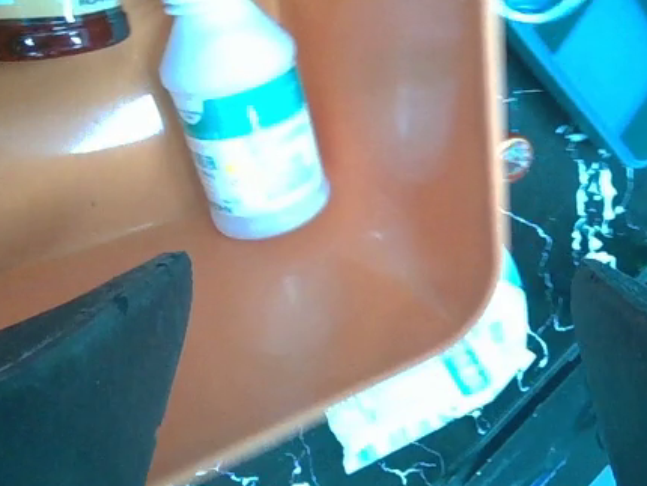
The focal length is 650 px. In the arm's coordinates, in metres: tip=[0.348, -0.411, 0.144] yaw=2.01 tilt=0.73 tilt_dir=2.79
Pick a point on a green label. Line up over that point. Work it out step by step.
Green label: at (238, 115)
Where the gripper would land: (248, 163)
Offset right in the image ~ -0.001 m
Offset up in the image ~ 0.016 m
Image right, in the arm's axes = (cos(yaw), sin(yaw)) = (cos(2.01), sin(2.01)) = (-0.425, 0.905)
Image up, in the arm's axes = (-sin(yaw), cos(yaw)) = (-0.905, -0.425)
Move = offset right * image right + offset up * image up = -0.001 * (-0.425, 0.905) + 0.016 * (-0.905, -0.425) = (-0.014, -0.008) m
New position = tip + move = (0.348, -0.411) + (-0.014, -0.008) = (0.334, -0.419) m
Distance to move = sqrt((-0.014)**2 + (-0.008)**2) = 0.016 m
Lined up to begin with (within 0.02 m)? 0.016 < 0.02, so yes
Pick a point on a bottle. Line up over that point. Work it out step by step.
Bottle: at (229, 77)
Where the gripper would land: (248, 163)
Offset right in the image ~ -0.002 m
Offset up in the image ~ 0.028 m
Image right, in the arm's axes = (cos(yaw), sin(yaw)) = (cos(2.01), sin(2.01)) = (-0.425, 0.905)
Image up, in the arm's axes = (-sin(yaw), cos(yaw)) = (-0.905, -0.425)
Move = offset right * image right + offset up * image up = -0.002 * (-0.425, 0.905) + 0.028 * (-0.905, -0.425) = (-0.024, -0.014) m
New position = tip + move = (0.348, -0.411) + (-0.024, -0.014) = (0.324, -0.425) m
Distance to move = sqrt((-0.024)**2 + (-0.014)**2) = 0.028 m
Lined up to begin with (within 0.02 m)? 0.028 >= 0.02, so no
